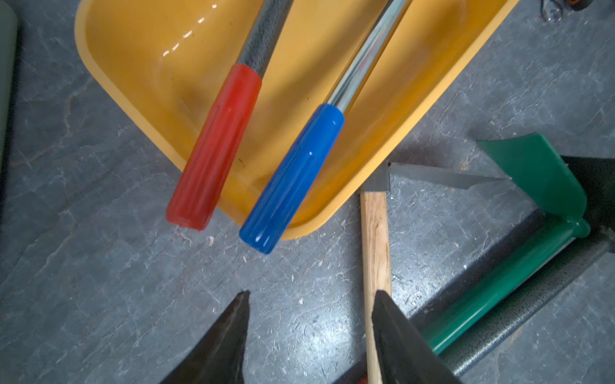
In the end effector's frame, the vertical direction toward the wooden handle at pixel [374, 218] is down.
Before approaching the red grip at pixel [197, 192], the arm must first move 2.7 inches left and 1.0 inches up.
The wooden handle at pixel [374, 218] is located 5.0 inches from the end effector's fingertips.
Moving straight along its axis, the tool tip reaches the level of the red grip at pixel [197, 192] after 2.2 inches.
